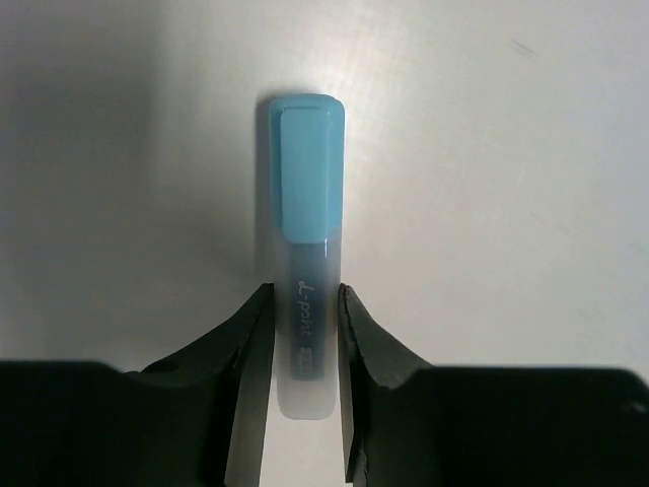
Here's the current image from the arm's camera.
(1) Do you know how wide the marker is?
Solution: Roughly 0.9 inches.
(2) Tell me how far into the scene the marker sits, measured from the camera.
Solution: Roughly 4.8 inches.
